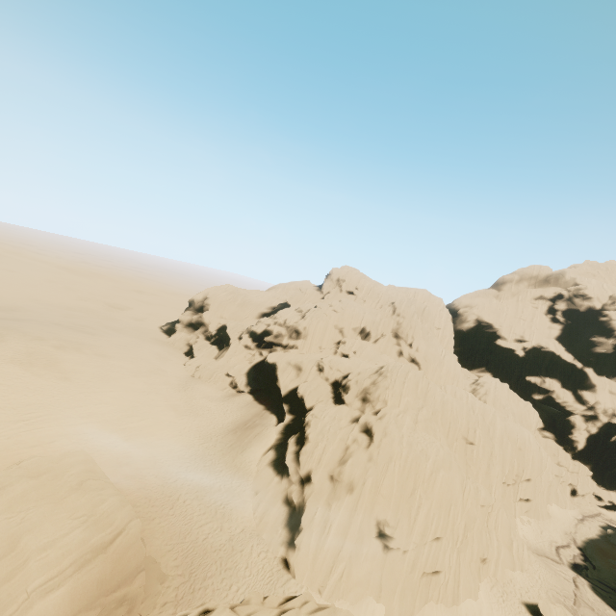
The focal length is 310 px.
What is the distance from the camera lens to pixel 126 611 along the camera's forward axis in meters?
16.6

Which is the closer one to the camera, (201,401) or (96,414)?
(96,414)

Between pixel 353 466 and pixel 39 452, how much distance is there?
24.4 m

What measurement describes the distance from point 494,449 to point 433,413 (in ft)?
30.8

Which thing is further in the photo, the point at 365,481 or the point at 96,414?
the point at 96,414

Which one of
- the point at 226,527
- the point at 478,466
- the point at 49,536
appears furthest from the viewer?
the point at 478,466

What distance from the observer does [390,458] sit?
26.5 meters

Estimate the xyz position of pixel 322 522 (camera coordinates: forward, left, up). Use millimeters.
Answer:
(23375, -1132, -16253)

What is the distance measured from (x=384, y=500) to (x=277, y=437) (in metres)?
14.3

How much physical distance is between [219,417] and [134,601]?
23.4m

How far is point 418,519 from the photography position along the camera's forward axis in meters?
23.8

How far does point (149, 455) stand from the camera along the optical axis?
1125 inches

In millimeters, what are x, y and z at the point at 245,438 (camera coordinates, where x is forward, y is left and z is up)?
(34969, 7048, -14807)

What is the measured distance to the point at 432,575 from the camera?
24.1m

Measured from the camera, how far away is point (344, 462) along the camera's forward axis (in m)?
27.5

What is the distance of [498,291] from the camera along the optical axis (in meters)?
72.9

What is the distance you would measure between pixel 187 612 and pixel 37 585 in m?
10.1

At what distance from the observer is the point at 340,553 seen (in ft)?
73.4

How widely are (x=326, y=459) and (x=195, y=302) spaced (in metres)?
58.9

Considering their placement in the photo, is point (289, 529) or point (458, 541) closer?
point (289, 529)

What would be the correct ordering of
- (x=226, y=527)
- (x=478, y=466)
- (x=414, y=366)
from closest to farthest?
(x=226, y=527)
(x=478, y=466)
(x=414, y=366)

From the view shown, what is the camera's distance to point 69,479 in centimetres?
1798

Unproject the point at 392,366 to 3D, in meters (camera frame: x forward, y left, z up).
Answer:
(38.56, -10.54, -7.29)
